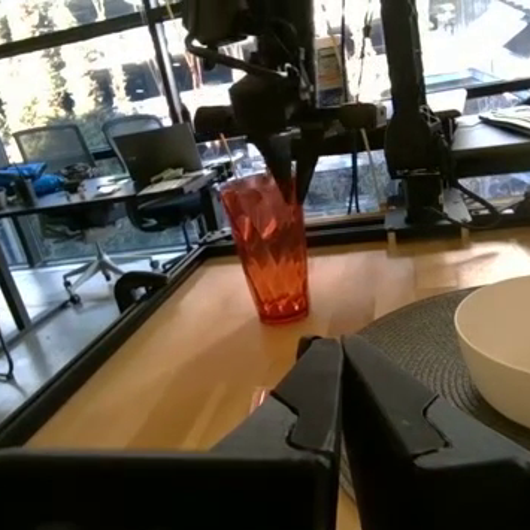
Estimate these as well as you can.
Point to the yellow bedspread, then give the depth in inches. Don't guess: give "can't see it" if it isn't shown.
can't see it

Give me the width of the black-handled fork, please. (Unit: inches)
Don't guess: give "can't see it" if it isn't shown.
can't see it

Find a red faceted cup. Give the pixel, then the depth in inches. Don't guess: give "can't see it" if it isn't shown.
column 267, row 256, 20.1 inches

